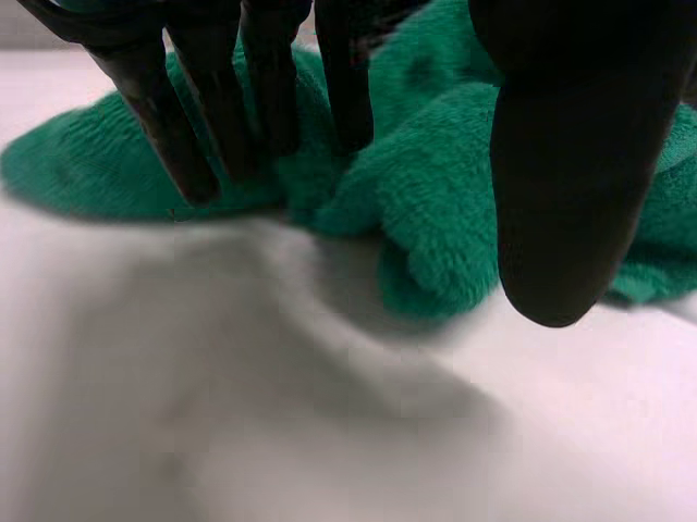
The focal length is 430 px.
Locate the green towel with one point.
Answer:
[457,218]

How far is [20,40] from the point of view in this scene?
559 mm
